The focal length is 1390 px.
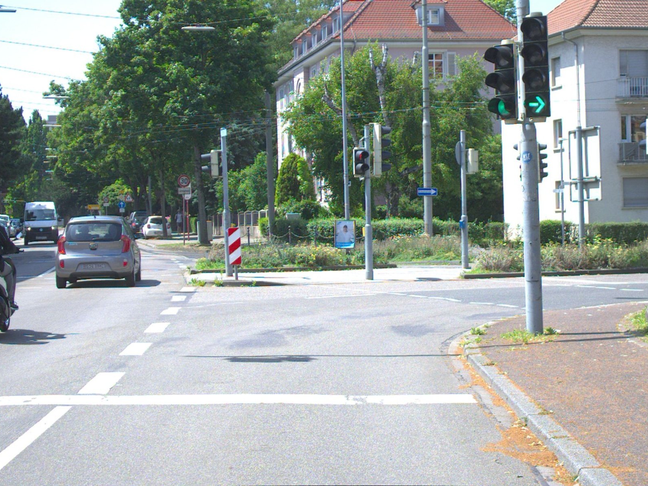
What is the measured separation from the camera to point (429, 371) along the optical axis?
42.1 ft

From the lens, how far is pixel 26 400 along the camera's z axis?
35.8ft

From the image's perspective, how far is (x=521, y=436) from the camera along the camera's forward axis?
9234mm

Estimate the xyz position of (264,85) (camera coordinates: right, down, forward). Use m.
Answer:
(-2.80, -7.38, 65.50)

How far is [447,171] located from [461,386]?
47321 millimetres

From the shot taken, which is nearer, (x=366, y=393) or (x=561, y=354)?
(x=366, y=393)

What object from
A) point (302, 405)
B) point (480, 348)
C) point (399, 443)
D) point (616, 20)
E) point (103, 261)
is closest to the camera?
point (399, 443)

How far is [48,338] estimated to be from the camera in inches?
648

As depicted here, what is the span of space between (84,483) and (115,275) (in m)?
20.7

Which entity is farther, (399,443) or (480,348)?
(480,348)

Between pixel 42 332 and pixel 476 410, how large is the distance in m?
8.42

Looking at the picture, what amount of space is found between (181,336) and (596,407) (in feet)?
24.8

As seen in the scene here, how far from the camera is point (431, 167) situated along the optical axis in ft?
200

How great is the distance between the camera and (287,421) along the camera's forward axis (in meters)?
9.84

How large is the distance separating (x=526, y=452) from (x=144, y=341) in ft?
26.1

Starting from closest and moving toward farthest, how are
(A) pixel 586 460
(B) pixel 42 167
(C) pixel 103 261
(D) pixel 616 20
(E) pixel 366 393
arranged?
(A) pixel 586 460 < (E) pixel 366 393 < (C) pixel 103 261 < (D) pixel 616 20 < (B) pixel 42 167

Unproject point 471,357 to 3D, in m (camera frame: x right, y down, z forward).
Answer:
(1.48, 1.14, 13.92)

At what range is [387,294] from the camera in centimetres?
2434

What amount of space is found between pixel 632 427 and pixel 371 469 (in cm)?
192

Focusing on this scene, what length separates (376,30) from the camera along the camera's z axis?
255 feet

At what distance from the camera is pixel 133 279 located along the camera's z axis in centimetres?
2771

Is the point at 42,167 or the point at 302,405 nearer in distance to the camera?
the point at 302,405

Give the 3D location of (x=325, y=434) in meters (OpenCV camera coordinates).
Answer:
(0.01, 1.27, 9.27)
